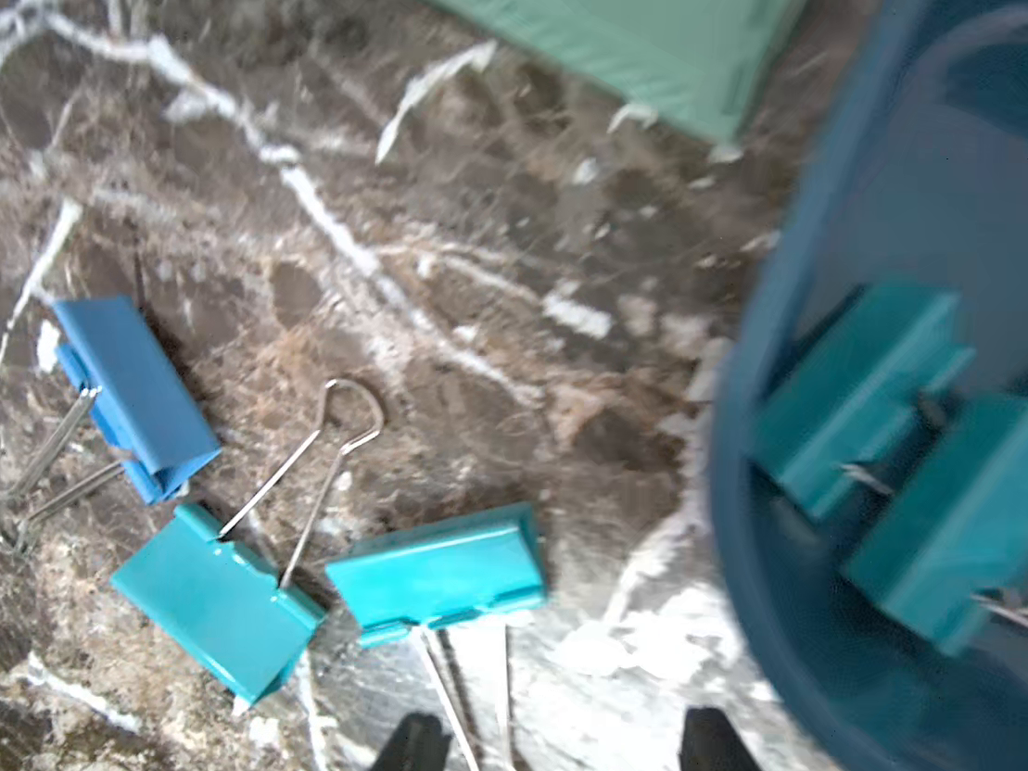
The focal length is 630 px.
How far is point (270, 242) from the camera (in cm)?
17.7
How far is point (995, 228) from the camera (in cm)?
14.7
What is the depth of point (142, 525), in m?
0.185
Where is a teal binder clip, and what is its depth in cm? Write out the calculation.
Position in the image: (880, 367)
Endpoints: (773, 480), (952, 293)
Size in pixels = √((952 − 773)² + (480 − 293)²) = 259 px
Real size ≈ 5.3 cm
Distance = focal length × real size ÷ size in pixels = 630 × 5.3 ÷ 259 = 12.9 cm
